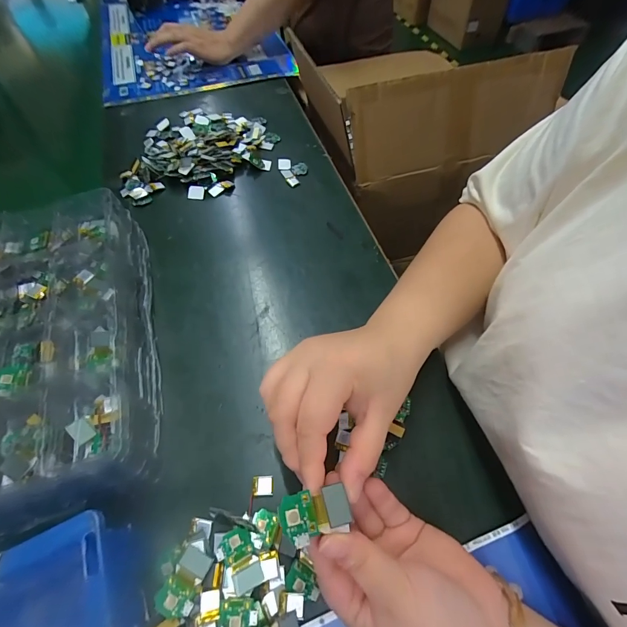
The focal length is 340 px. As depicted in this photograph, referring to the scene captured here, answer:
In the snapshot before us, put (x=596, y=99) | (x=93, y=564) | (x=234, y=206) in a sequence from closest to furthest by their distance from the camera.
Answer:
(x=93, y=564) → (x=596, y=99) → (x=234, y=206)

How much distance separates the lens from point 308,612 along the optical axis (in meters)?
0.238

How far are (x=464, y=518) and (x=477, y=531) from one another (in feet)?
0.038

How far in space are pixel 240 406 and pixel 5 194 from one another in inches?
64.85

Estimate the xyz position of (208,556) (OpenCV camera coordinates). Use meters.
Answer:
(-0.077, 0.179, 0.253)

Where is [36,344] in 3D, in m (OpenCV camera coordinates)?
(-0.255, 0.028, 0.317)

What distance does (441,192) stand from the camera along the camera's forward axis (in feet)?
1.975

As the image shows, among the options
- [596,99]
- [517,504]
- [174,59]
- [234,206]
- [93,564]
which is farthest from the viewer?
[174,59]

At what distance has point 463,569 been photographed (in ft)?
0.698

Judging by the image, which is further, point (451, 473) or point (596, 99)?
point (451, 473)

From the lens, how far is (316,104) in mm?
609

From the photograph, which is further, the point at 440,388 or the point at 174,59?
the point at 174,59

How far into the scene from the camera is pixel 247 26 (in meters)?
0.768

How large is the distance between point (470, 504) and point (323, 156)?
49.7 centimetres

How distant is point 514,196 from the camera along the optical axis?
29.4 centimetres

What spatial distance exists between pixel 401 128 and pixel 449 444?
0.485 metres

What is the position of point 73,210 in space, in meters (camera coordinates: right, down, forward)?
(-0.269, -0.116, 0.386)

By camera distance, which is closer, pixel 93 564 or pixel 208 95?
pixel 93 564

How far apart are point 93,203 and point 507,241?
434mm

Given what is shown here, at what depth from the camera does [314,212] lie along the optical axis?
1.538 feet

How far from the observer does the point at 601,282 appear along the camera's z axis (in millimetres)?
189

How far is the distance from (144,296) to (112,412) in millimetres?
138

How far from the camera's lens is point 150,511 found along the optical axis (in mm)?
276
